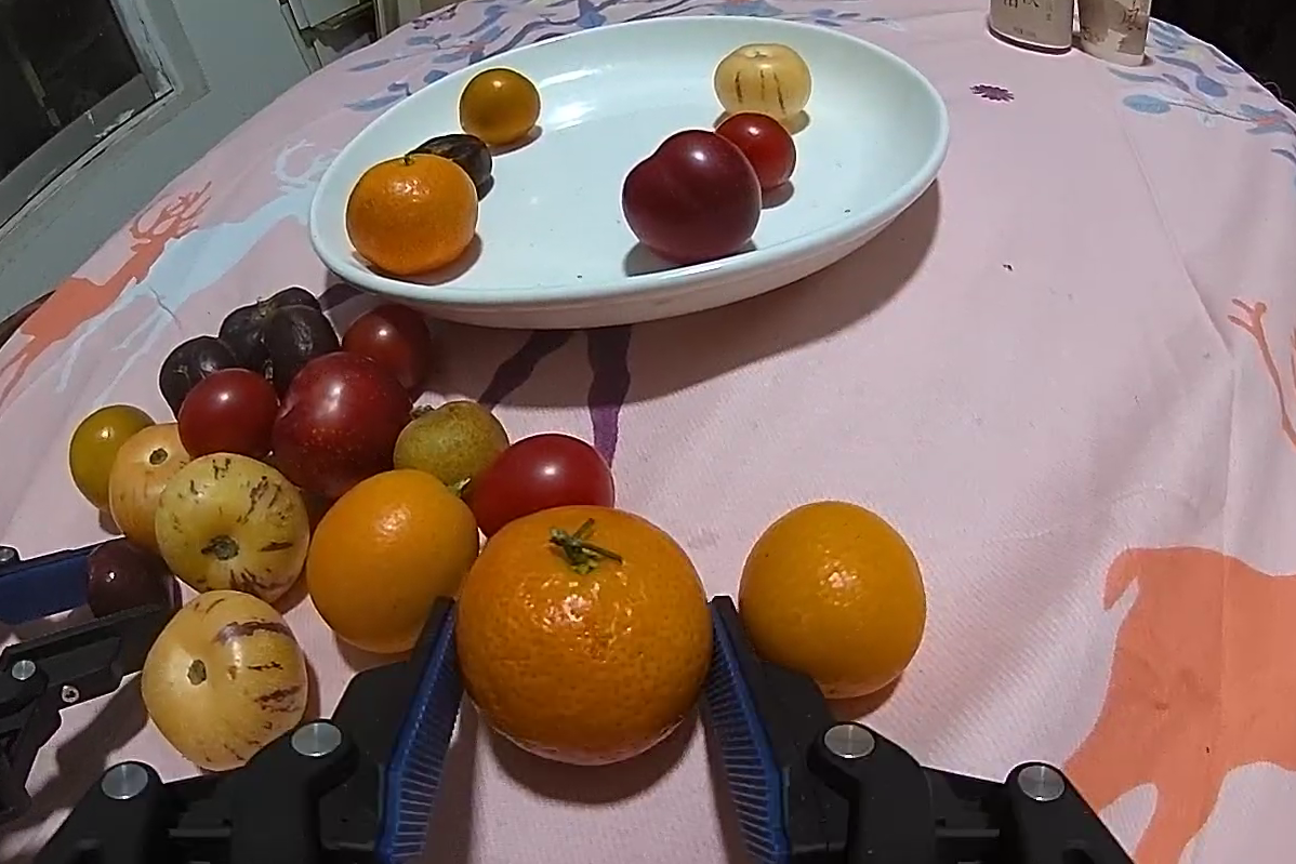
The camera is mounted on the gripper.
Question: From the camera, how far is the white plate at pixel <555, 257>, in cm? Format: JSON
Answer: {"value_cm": 22.5}

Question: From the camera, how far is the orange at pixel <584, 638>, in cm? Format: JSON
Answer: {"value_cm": 9.7}

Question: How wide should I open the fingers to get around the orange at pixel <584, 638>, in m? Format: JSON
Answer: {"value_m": 0.042}

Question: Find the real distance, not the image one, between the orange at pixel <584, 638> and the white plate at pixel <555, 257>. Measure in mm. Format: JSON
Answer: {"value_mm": 159}

